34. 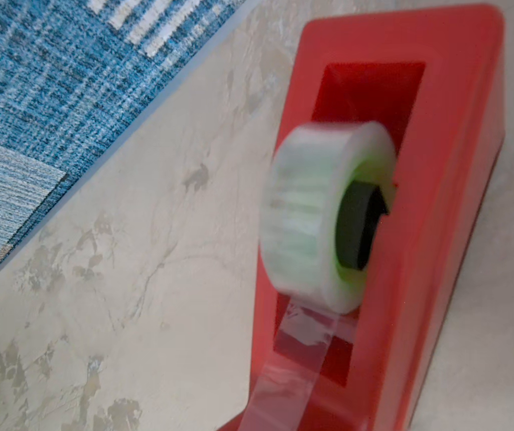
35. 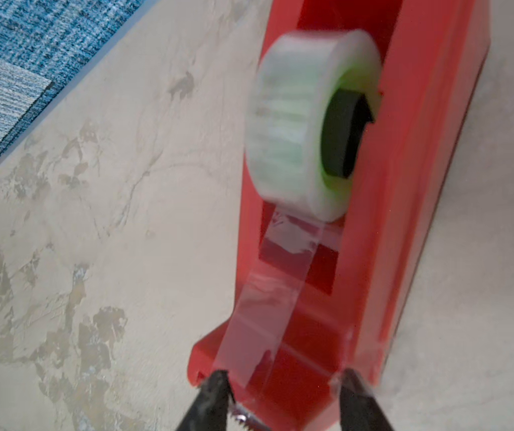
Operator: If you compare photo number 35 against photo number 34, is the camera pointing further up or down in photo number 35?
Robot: Down.
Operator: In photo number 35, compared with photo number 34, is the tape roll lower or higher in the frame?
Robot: Higher.
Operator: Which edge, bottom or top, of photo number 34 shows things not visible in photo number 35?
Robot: Top.
